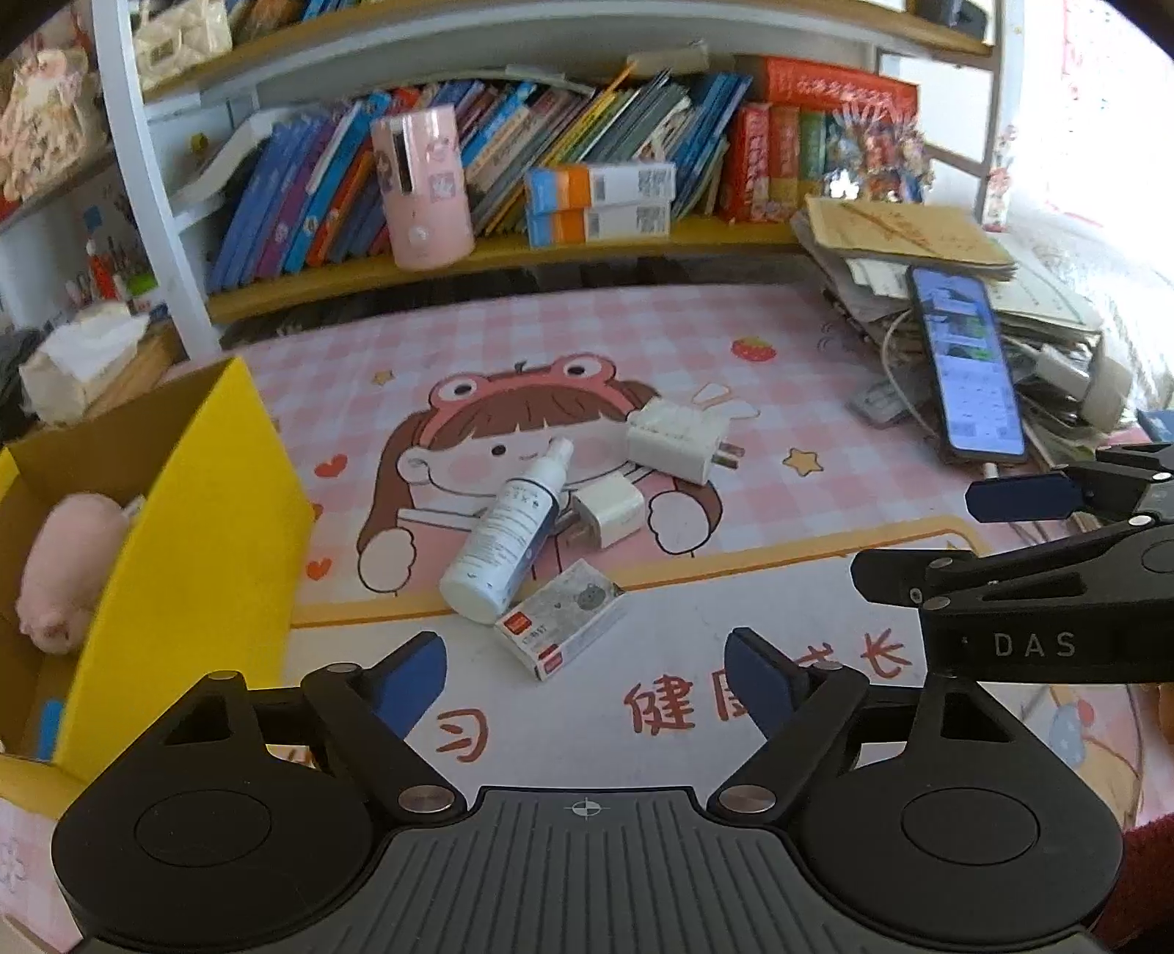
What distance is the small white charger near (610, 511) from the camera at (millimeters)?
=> 270 mm
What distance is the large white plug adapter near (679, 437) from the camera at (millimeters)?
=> 304 mm
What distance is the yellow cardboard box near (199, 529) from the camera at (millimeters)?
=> 184 mm
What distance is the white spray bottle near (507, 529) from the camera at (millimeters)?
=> 254 mm
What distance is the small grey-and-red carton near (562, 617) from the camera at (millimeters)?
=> 237 mm
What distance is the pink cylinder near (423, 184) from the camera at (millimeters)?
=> 424 mm
